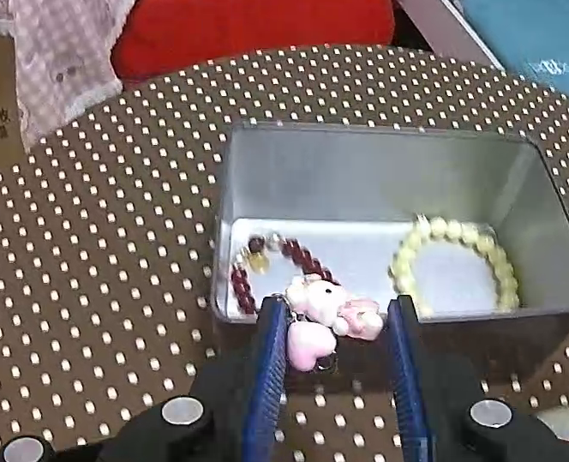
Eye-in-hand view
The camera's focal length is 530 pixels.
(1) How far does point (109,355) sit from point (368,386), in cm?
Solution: 11.8
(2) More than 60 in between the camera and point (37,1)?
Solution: No.
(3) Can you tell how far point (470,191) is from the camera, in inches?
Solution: 10.2
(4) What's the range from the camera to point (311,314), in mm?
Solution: 130
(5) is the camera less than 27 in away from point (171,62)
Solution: No.
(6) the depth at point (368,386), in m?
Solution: 0.220
